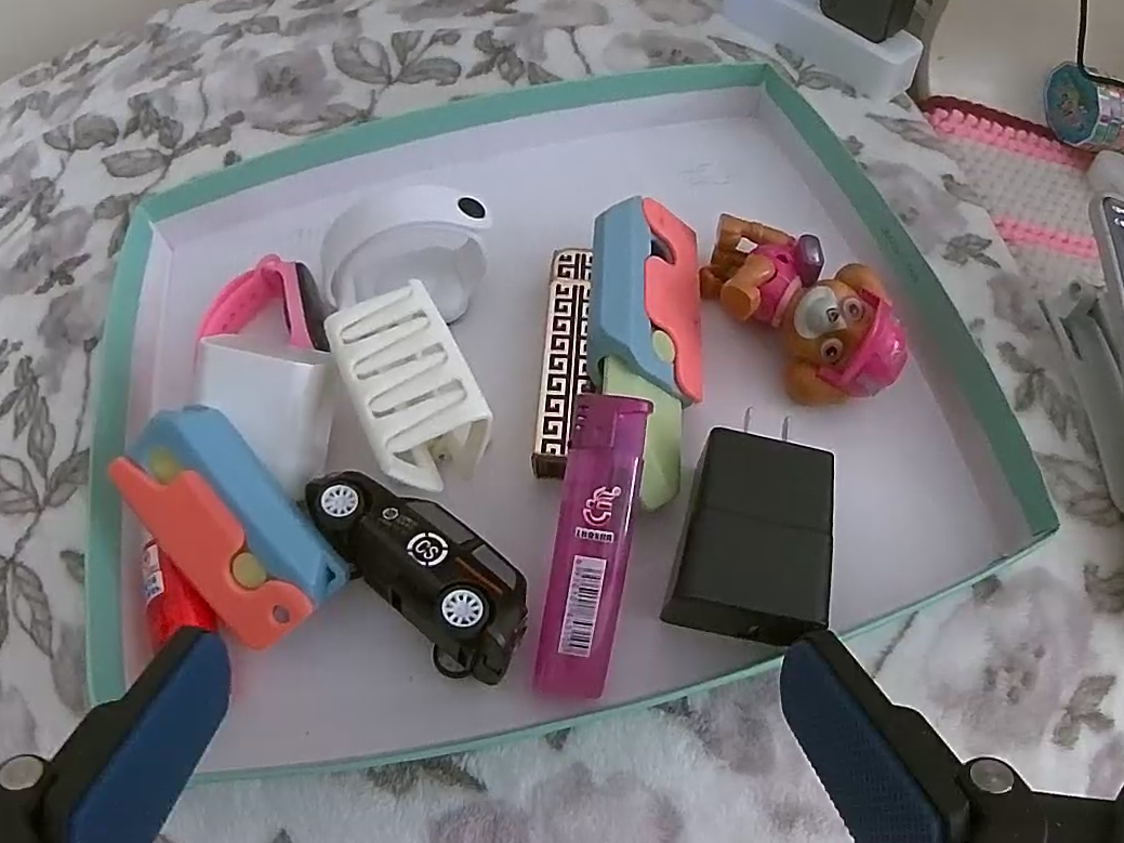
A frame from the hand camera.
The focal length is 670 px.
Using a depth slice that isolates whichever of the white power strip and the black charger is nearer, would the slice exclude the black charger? no
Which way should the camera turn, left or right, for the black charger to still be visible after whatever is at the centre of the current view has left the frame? right
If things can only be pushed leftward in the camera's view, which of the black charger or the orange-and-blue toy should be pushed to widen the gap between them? the orange-and-blue toy
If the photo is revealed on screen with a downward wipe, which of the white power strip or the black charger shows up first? the white power strip
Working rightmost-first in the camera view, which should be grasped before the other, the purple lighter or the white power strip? the white power strip
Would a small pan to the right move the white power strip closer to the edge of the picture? no
